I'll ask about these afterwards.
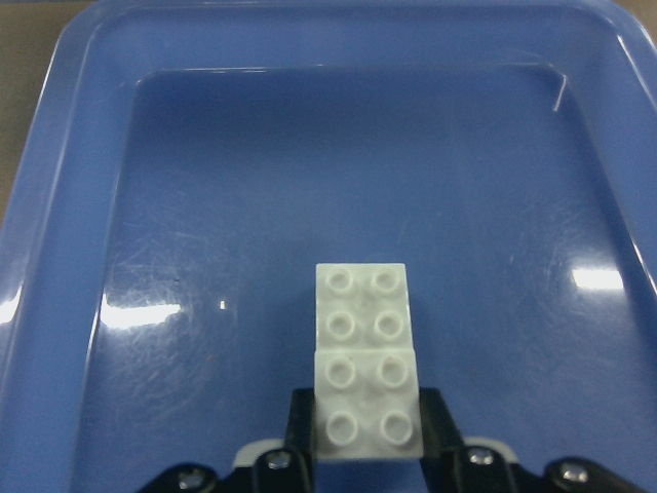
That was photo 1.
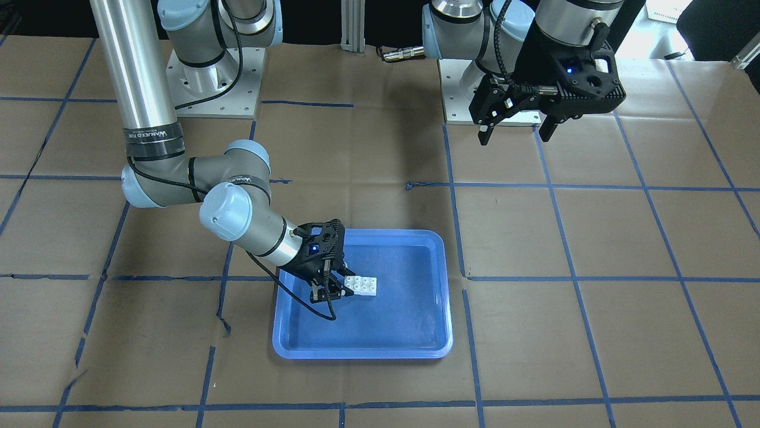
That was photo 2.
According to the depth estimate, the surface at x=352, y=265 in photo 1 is 16.6 cm from the camera.
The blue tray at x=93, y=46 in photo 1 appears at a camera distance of 20.9 cm.
